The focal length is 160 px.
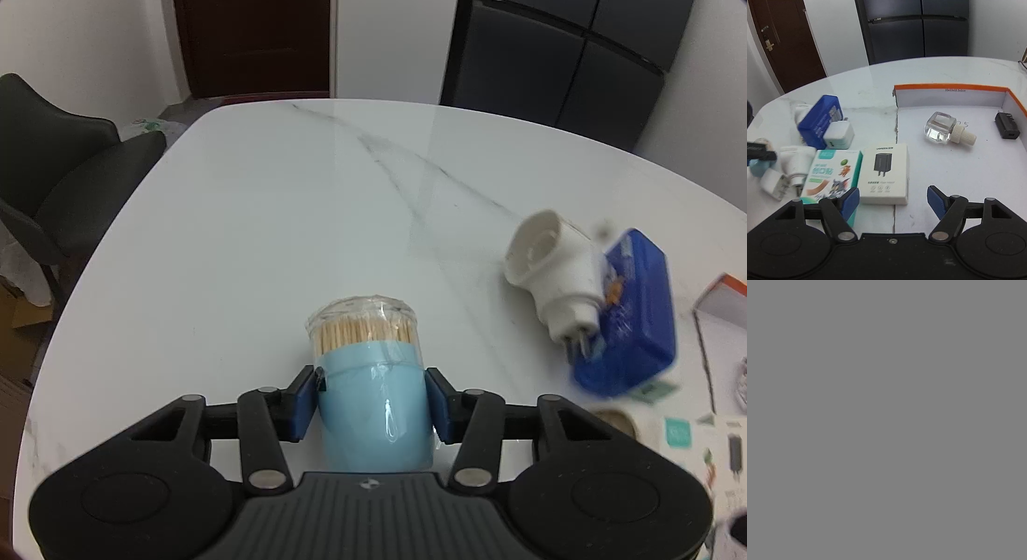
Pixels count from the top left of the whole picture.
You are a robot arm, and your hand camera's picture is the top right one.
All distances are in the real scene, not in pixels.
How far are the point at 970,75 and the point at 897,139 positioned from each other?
30.1 cm

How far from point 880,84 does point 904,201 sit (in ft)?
0.967

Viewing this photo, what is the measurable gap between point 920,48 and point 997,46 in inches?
23.63

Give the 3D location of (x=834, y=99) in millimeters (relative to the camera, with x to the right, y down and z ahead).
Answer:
(-92, -72, 265)

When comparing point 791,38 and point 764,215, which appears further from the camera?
point 791,38

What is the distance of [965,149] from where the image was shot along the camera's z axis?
217 millimetres

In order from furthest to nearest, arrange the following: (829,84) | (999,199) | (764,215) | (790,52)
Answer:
(790,52) > (829,84) > (764,215) > (999,199)

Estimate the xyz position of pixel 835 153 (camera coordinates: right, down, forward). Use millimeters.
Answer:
(-70, 18, 212)

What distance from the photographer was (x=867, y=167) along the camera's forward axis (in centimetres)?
19.5

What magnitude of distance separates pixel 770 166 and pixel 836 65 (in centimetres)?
108.6

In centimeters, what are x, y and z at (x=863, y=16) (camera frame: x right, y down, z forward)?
(-17.8, -88.7, 89.0)

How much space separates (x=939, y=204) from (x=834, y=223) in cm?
6.8

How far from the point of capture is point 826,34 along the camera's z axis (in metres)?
0.909

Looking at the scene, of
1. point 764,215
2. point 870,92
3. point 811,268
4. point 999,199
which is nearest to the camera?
point 811,268

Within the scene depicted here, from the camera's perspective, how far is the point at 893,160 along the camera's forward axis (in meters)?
0.194

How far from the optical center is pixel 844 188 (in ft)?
0.574

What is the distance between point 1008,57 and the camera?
737 mm

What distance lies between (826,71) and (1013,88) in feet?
4.064

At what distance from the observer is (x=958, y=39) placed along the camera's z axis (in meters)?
1.044

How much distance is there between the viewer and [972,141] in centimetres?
20.1

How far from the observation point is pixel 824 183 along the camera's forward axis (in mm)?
183

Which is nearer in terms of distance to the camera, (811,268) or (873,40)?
(811,268)
